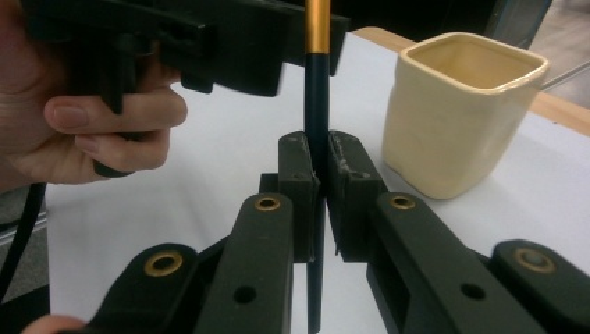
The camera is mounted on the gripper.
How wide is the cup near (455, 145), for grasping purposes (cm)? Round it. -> 10 centimetres.
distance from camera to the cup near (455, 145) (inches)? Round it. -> 9 inches.
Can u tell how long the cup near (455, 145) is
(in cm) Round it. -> 14 centimetres.
